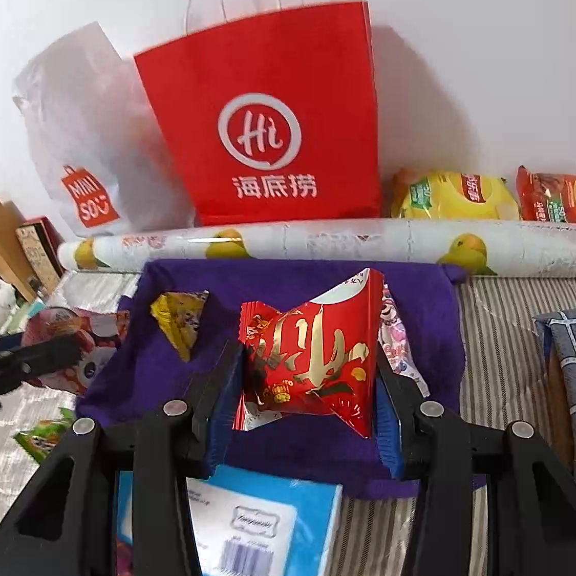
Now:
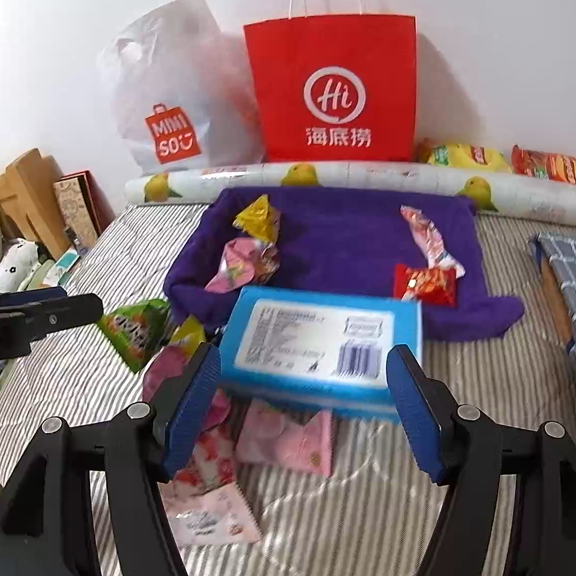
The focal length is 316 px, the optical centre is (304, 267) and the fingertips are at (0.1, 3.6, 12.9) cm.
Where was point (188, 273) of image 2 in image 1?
[97, 387]
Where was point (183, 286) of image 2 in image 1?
[92, 407]
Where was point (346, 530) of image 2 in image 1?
out of view
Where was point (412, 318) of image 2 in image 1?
[328, 501]
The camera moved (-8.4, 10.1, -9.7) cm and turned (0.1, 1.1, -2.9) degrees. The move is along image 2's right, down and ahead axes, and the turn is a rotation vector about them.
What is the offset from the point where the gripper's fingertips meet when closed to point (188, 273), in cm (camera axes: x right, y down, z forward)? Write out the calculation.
Same point in image 1: (97, 387)
Lens distortion: too large to triangulate
Depth ≈ 33.4 cm
Right of the camera ≈ -12.9 cm
Down from the camera ≈ 0.6 cm
Offset = (right, down, depth) - fingertips = (-12.9, 0.6, 33.4) - (0.1, 3.6, 12.9) = (-13.0, -3.0, 20.5) cm
If I closed now, would that point be between the fingertips? no
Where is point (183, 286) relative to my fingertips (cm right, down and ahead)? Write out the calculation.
Same point in image 1: (92, 407)
Lens distortion: too large to triangulate
Depth ≈ 31.3 cm
Right of the camera ≈ -12.6 cm
Down from the camera ≈ 2.0 cm
Offset = (right, down, depth) - fingertips = (-12.6, 2.0, 31.3) - (0.1, 3.6, 12.9) = (-12.7, -1.6, 18.4) cm
If I closed now, would that point be between the fingertips? no
